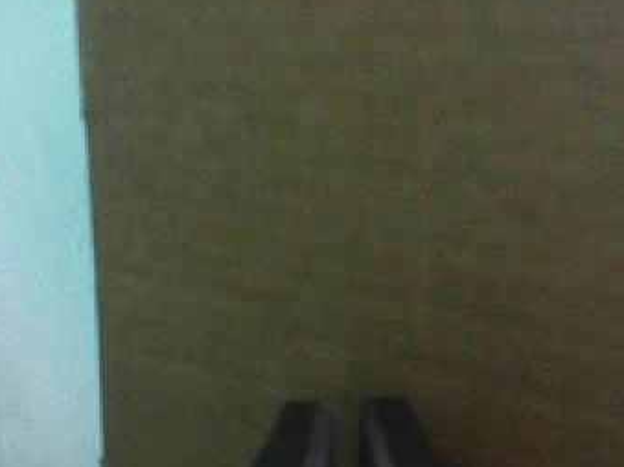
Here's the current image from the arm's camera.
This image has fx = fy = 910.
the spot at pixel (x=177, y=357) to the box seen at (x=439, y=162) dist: 2.1 inches
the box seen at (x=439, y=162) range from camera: 4.4 inches
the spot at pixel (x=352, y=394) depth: 4.9 inches
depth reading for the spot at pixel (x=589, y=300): 4.2 inches
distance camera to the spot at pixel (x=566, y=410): 4.3 inches
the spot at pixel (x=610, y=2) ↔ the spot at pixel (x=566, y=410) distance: 1.9 inches
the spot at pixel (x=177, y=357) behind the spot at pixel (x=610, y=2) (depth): 1.6 inches
